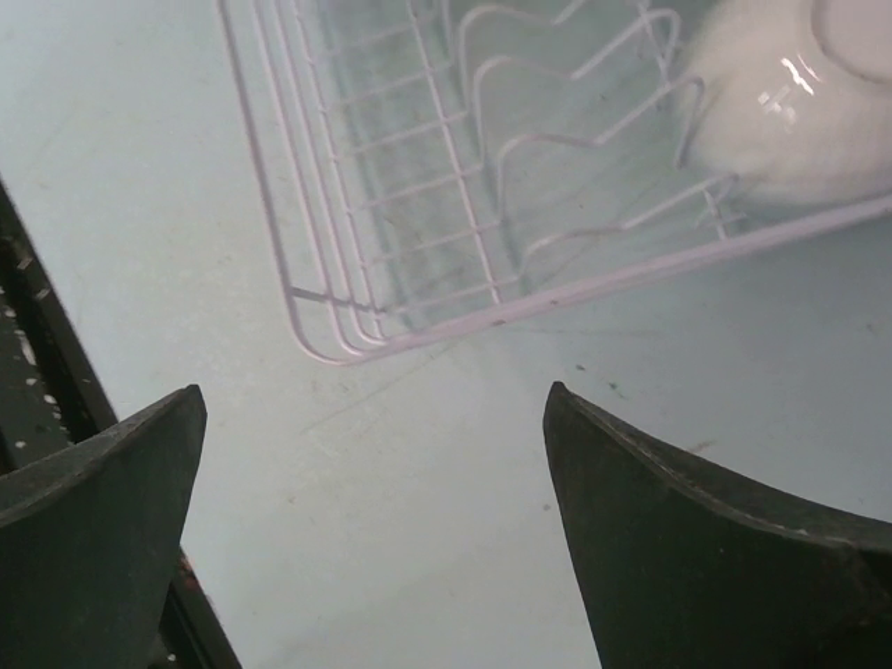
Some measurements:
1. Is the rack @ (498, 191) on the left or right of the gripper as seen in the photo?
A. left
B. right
B
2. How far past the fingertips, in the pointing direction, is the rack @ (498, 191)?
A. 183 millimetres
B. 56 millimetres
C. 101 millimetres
A
